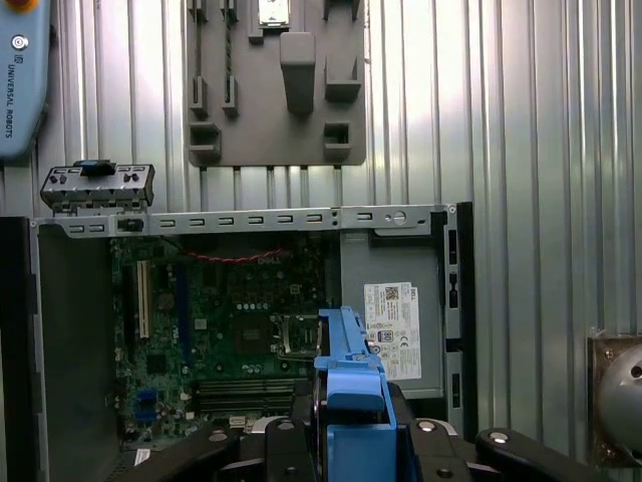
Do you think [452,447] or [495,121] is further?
[495,121]

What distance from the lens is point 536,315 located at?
47.8 cm

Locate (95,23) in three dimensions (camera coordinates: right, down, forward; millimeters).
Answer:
(-266, -263, 464)

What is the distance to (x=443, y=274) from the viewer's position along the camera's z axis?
30.8cm

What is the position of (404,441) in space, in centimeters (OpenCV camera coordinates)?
(2.5, 5.7, 11.6)

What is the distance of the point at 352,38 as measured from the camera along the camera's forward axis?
46.3 cm

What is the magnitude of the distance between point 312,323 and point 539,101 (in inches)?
14.99

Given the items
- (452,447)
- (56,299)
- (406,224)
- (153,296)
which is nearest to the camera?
(452,447)

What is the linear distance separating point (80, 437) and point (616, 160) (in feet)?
2.17

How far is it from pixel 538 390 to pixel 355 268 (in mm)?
329

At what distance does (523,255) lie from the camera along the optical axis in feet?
1.56

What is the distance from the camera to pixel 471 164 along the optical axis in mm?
475

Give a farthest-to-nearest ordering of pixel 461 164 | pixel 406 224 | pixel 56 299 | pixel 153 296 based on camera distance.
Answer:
pixel 461 164 > pixel 153 296 > pixel 56 299 > pixel 406 224

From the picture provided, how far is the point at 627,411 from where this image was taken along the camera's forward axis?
0.44 meters

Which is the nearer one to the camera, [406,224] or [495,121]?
[406,224]

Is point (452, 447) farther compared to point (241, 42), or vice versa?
point (241, 42)

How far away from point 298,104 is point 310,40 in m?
0.12

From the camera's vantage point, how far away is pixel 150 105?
0.47 metres

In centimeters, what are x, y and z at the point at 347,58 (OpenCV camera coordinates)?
(3.1, -22.0, 46.3)

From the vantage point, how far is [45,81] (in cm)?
43.4

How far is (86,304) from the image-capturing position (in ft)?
1.27

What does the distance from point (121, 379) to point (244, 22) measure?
43.2cm

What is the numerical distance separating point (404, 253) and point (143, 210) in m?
0.23
